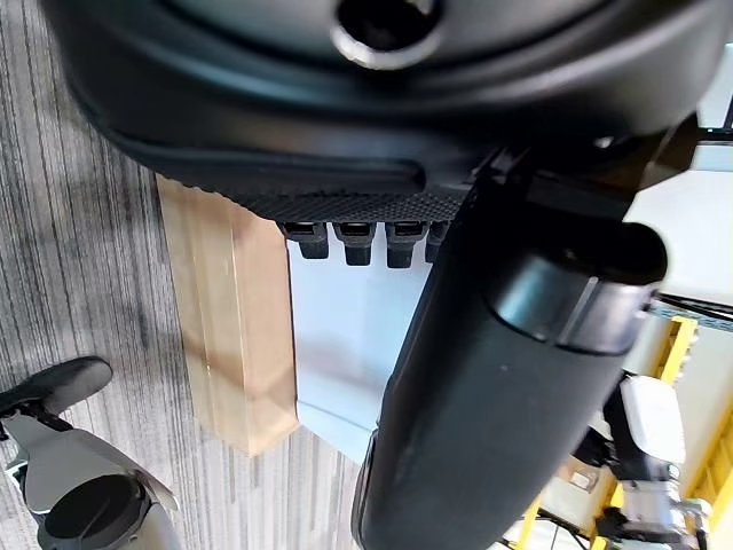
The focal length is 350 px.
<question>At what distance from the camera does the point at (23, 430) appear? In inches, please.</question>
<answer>15.6 in from the camera.</answer>
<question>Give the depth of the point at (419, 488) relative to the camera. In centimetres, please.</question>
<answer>About 7.1 cm from the camera.</answer>
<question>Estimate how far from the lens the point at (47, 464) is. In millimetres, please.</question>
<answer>About 328 mm from the camera.</answer>
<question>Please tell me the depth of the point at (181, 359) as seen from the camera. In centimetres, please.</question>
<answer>I'd estimate 65.8 cm.</answer>
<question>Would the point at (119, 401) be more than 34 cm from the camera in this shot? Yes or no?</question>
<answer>Yes.</answer>
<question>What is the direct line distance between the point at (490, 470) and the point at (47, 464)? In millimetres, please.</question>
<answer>The distance is about 455 mm.</answer>
